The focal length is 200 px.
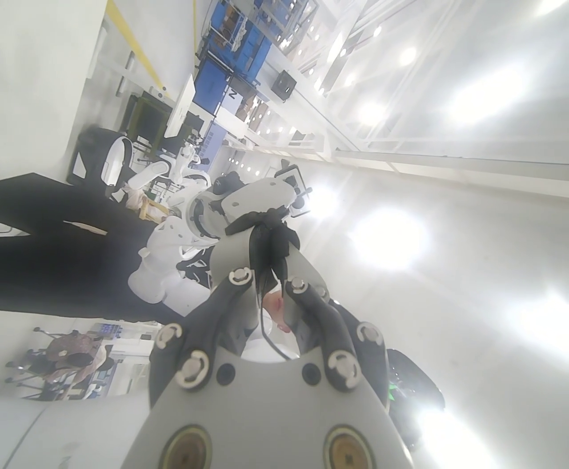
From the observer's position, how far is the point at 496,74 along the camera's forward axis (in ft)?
11.558

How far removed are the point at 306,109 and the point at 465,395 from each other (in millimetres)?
7093

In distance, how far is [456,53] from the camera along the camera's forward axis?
4.106 meters

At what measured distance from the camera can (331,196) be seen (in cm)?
635.3

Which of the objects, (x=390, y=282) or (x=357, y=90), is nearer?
(x=390, y=282)

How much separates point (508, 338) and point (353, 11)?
24.760 ft

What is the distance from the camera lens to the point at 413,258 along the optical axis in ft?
14.325

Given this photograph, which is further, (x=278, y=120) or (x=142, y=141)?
(x=278, y=120)

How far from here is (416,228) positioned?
14.471ft

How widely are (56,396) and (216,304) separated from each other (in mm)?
4908

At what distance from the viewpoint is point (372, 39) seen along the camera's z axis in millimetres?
5540

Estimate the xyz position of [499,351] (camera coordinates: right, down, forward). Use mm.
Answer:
(3697, 1942, 3242)

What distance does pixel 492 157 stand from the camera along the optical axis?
11.123 feet

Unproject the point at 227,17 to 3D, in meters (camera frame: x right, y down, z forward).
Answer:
(-0.944, -4.444, 4.086)

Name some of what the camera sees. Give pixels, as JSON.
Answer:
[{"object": "thin black zip tie", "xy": [262, 320]}]

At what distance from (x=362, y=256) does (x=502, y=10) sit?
17.370 feet

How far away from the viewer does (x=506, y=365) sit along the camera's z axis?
10.383 ft

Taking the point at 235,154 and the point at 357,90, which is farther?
the point at 235,154
